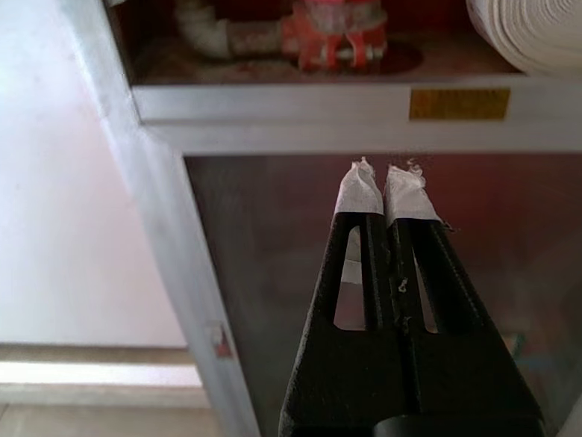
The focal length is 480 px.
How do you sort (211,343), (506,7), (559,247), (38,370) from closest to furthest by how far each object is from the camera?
(506,7) → (559,247) → (211,343) → (38,370)

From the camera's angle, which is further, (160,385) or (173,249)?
(160,385)

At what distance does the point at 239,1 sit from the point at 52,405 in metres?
1.20

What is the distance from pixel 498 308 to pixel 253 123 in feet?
1.33

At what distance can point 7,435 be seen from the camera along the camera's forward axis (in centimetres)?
126.7

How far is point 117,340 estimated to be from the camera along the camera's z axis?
1165 mm

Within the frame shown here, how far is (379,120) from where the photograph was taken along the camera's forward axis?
446 mm

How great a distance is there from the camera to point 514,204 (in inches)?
19.60

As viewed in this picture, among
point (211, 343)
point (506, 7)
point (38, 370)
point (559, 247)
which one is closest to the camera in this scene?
point (506, 7)

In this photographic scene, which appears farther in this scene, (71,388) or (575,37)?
(71,388)

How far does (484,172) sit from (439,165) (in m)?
0.05

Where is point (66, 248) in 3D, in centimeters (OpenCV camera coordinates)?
(-42.0, 5.5, 95.9)

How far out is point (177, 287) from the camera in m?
0.66

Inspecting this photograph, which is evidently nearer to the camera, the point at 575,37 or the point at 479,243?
the point at 575,37

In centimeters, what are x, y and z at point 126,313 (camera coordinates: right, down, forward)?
(-34.8, 20.2, 108.5)

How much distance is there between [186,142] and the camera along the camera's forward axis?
49.2 centimetres

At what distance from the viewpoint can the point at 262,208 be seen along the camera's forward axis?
21.49 inches

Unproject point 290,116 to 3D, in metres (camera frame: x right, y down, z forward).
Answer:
(0.001, -0.098, 0.458)

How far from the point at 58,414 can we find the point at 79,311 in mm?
373

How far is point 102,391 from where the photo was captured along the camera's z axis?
49.39 inches

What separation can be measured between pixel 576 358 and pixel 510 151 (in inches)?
16.17

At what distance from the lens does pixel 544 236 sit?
20.69 inches

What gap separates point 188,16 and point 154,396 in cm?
102.1
